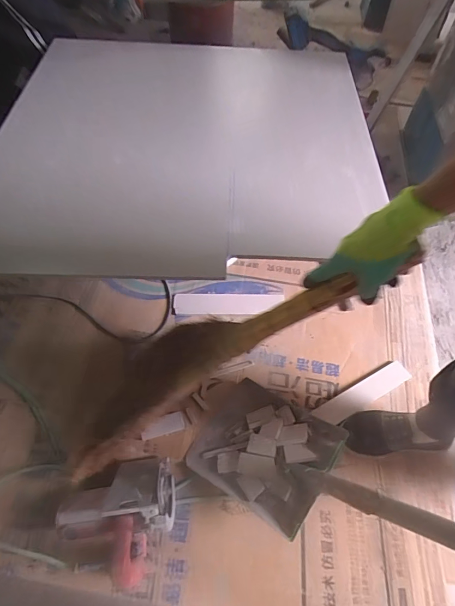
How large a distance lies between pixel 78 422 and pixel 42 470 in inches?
4.20

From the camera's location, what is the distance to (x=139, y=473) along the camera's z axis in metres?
0.683

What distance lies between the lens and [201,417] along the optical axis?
2.656 feet

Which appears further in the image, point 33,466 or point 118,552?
point 33,466

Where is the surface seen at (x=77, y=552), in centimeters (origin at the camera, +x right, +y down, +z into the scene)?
(-27.1, 45.1, 65.7)

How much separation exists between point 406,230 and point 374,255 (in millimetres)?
43

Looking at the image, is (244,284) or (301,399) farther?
(244,284)

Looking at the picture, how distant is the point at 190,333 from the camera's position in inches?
28.81

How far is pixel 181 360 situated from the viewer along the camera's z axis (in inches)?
27.75

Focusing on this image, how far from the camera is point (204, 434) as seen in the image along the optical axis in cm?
79.0

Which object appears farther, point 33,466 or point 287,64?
point 287,64

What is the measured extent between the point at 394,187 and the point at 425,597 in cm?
108.7

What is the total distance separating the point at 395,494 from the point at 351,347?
0.329 meters

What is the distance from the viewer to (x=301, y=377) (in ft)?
2.875

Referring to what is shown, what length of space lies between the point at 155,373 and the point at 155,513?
0.262 m

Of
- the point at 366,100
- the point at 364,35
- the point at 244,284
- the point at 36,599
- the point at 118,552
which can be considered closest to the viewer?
the point at 118,552

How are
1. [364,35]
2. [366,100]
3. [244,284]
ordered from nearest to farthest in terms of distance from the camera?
[244,284]
[366,100]
[364,35]

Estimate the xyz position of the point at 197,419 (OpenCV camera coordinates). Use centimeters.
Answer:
(-6.6, 25.9, 80.8)

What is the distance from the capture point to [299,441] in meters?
0.736

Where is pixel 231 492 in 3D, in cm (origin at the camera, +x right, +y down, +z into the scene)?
(0.8, 36.8, 70.5)

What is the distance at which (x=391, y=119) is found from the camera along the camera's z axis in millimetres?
1407

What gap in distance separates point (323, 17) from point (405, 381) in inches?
71.47

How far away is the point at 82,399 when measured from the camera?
0.802 m
